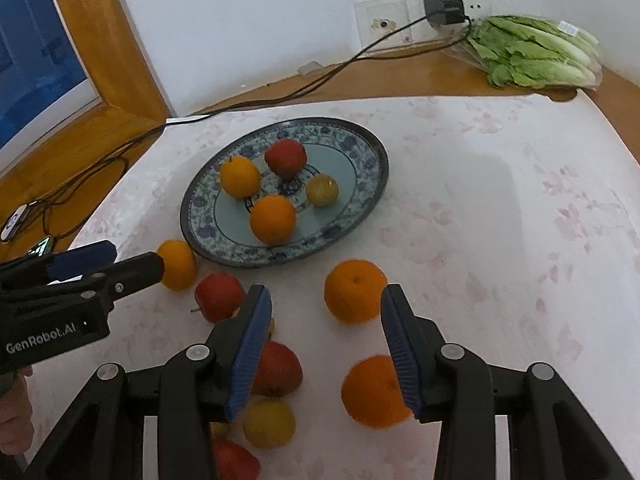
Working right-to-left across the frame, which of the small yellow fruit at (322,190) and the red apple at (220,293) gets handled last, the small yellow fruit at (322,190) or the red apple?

the red apple

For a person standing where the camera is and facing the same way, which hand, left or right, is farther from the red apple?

right

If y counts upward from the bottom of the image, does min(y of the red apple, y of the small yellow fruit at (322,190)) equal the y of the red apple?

yes

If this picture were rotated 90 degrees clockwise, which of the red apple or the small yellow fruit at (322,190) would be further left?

the red apple

